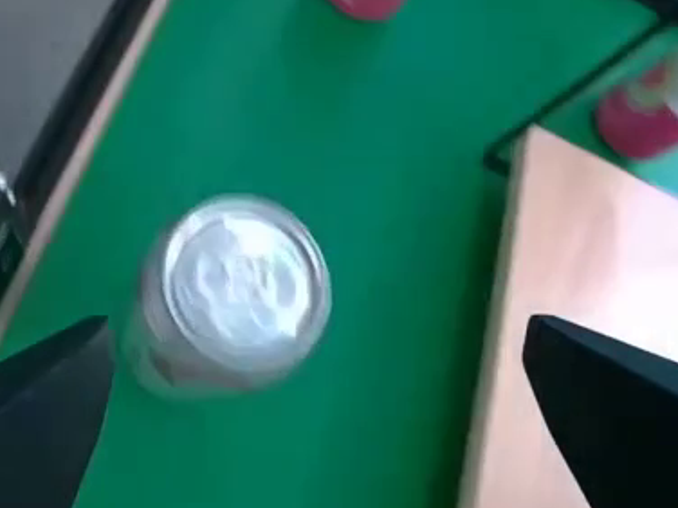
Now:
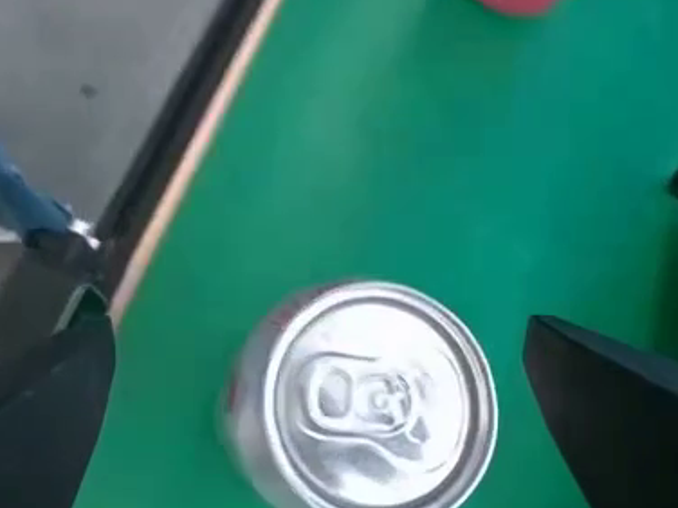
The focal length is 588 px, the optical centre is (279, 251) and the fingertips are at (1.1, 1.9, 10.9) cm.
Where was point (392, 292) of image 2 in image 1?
[255, 211]
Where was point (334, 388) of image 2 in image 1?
[214, 272]
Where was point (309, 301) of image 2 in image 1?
[193, 219]
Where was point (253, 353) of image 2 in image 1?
[154, 256]
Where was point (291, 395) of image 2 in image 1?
[183, 280]
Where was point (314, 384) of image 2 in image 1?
[199, 272]
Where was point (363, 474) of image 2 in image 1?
[237, 326]
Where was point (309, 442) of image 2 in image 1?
[197, 307]
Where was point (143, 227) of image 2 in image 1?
[49, 193]
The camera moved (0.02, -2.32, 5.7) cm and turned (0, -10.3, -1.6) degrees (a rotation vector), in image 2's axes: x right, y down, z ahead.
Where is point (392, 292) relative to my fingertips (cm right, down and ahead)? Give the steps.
In image 1: (255, 211)
Lens distortion: small
Without the rotation = (255, 211) rotated by (0, 10.3, 1.6) degrees = (362, 211)
Disparity in y = 211 − 292 = -81 px
Pixels from centre = 211 − 251 = -40 px
Depth = (focal length × move down − pixels from centre × move ahead) / disparity = (588 × (-2.32) − (-40) × 5.7) / (-81) = (-1364.16 − (-228)) / (-81) = -1136.16 / (-81) = 14.0 cm
Right of the camera = (x − centre x) × depth / focal length = (392 − 279) × 14.0 / 588 = 2.7 cm
Down from the camera = (y − centre y) × depth / focal length = (292 − 251) × 14.0 / 588 = 1.0 cm
From the fingertips = (right, down, depth) − fingertips = (2.7, 1.0, 14.0) − (1.1, 1.9, 10.9) = (1.6, -0.9, 3.1) cm
Between the fingers? no
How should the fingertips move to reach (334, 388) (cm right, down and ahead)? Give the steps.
In image 1: (214, 272)
Lens distortion: small
Without the rotation = (214, 272) rotated by (0, 10.3, 1.6) degrees = (319, 272)
Disparity in y = 272 − 388 = -116 px
Pixels from centre = 272 − 251 = 21 px
Depth = (focal length × move down − pixels from centre × move ahead) / disparity = (588 × (-2.32) − 21 × 5.7) / (-116) = (-1364.16 − 119.7) / (-116) = -1483.86 / (-116) = 12.8 cm
Right of the camera = (x − centre x) × depth / focal length = (334 − 279) × 12.8 / 588 = 1.2 cm
Down from the camera = (y − centre y) × depth / focal length = (388 − 251) × 12.8 / 588 = 3.0 cm
From the fingertips = (right, down, depth) − fingertips = (1.2, 3.0, 12.8) − (1.1, 1.9, 10.9) = (0.1, 1.1, 1.9) cm
Between the fingers? maybe
